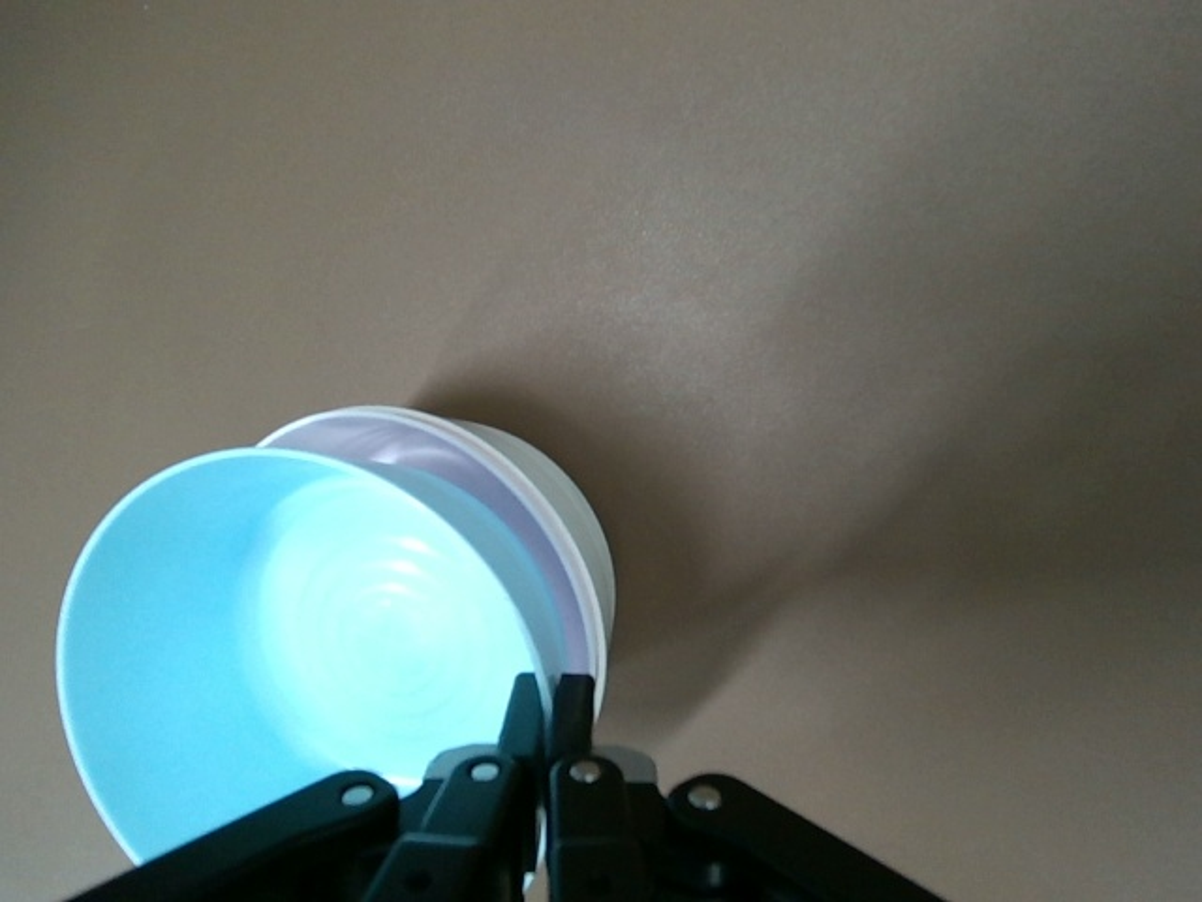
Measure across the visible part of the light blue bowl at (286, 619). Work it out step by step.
True span: about 10.7 cm
Edges: (58, 689), (532, 561)
Span in pixels = sqrt((532 - 58)^2 + (689 - 561)^2) = 491 px
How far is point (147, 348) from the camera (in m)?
0.264
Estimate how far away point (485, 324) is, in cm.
22.2
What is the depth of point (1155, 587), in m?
0.176
